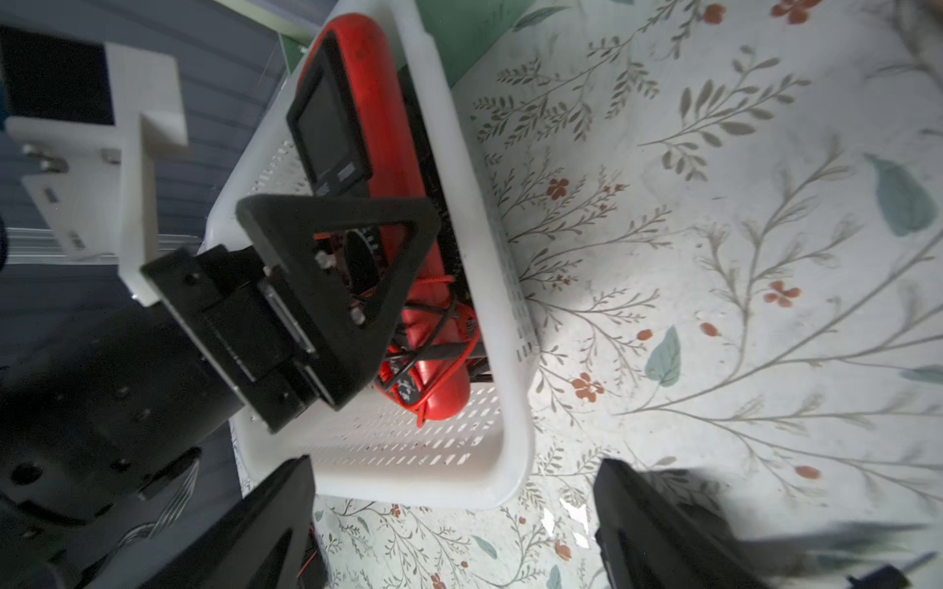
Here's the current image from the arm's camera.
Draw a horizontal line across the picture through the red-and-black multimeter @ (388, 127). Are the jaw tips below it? Yes.
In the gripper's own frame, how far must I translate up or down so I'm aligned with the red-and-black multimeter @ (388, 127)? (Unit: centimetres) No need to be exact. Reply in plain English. The up/down offset of the red-and-black multimeter @ (388, 127) from the tool axis, in gripper coordinates, is 8 centimeters up.
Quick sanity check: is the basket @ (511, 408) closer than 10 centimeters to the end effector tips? Yes.
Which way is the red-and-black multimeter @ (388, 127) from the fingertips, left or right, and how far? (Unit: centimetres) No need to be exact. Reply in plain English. The sideways correction needed to align the end effector with the red-and-black multimeter @ (388, 127) is 3 centimeters left.
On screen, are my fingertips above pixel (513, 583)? Yes.
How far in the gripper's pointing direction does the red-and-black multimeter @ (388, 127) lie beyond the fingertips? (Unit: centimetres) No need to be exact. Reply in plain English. Ignoring sideways offset, the red-and-black multimeter @ (388, 127) is ahead of the fingertips along the approach axis by 11 centimeters.
